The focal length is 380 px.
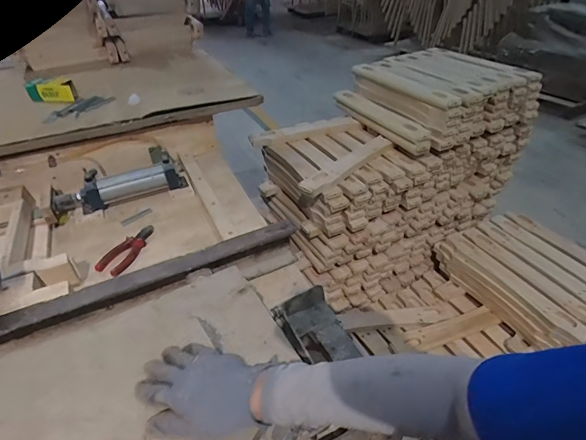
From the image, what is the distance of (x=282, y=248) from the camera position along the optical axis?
0.786 m

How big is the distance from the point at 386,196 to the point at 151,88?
2.622ft

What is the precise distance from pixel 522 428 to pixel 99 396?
430 mm

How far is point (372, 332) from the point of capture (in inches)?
49.27

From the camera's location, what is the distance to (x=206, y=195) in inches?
37.62

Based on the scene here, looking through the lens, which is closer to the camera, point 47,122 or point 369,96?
point 47,122

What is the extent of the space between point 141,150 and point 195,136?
0.526 feet

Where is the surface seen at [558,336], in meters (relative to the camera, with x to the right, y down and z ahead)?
(0.742, 0.324, 1.052)

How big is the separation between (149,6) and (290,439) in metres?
1.886

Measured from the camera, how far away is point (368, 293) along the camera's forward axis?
1.379 meters

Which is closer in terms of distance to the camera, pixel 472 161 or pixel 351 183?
pixel 351 183

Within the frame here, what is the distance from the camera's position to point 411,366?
1.170 ft

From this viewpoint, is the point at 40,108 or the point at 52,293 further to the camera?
the point at 40,108

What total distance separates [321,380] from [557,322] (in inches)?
39.40

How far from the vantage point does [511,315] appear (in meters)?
1.190

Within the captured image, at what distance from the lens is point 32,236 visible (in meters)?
0.860

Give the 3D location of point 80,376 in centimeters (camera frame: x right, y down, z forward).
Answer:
(-26.1, 19.2, 46.3)

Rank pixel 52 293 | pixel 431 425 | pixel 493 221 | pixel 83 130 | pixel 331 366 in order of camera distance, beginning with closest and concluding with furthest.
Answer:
pixel 431 425, pixel 331 366, pixel 52 293, pixel 83 130, pixel 493 221

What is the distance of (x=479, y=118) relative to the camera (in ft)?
3.999

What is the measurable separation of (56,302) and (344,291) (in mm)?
929

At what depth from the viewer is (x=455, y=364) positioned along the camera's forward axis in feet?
1.149

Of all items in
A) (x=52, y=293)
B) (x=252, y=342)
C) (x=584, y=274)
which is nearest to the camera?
(x=252, y=342)

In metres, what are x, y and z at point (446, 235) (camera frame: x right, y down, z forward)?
(0.595, 0.060, 1.459)
